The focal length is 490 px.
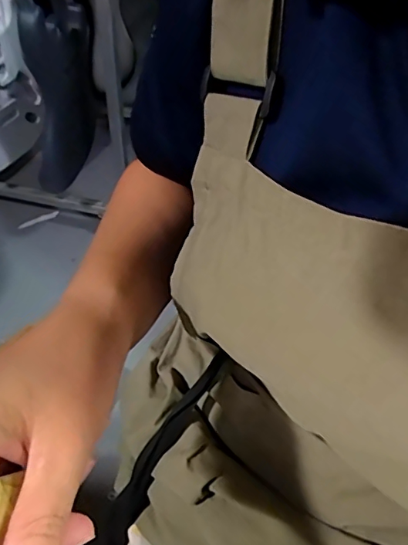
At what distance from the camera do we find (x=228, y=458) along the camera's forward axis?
1.189 feet

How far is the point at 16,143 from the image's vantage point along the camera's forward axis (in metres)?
1.292

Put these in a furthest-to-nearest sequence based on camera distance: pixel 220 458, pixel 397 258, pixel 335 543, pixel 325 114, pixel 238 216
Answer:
pixel 220 458 → pixel 335 543 → pixel 238 216 → pixel 325 114 → pixel 397 258

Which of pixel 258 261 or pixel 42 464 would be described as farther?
pixel 258 261

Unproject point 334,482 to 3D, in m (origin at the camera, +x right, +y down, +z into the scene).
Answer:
(0.083, 0.135, 0.312)

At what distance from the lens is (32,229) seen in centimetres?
145.8

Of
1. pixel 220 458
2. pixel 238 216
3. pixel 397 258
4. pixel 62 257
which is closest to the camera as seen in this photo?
pixel 397 258

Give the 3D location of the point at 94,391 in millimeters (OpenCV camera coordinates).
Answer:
(-43, 47, 190)

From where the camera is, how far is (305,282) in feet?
0.603

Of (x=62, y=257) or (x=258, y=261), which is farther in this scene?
(x=62, y=257)

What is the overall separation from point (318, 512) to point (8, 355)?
233mm

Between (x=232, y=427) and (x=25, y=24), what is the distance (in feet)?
2.811

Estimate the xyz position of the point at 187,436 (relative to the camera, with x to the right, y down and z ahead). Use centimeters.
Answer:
(-1.2, 12.5, 37.2)

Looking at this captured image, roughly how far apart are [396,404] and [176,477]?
218mm

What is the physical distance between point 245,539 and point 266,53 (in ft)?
1.026

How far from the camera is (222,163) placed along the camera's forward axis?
21.9cm

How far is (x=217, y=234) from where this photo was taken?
0.223m

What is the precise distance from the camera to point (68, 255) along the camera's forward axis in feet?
4.562

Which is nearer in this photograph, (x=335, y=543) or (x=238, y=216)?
(x=238, y=216)

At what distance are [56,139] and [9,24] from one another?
0.266m

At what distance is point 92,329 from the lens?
208mm

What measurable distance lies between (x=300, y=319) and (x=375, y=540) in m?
0.210

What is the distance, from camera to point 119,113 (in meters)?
1.181
